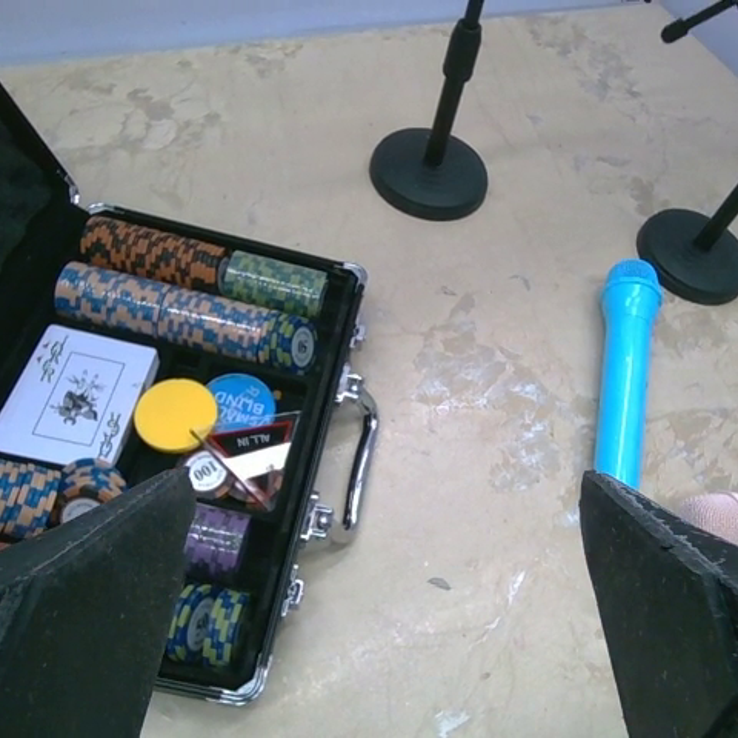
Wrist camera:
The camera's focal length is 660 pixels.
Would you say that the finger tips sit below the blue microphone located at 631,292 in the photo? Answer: Yes
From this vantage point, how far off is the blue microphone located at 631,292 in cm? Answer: 53.0 centimetres
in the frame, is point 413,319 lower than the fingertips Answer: No
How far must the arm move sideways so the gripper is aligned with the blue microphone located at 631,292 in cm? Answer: Right 17.7 centimetres
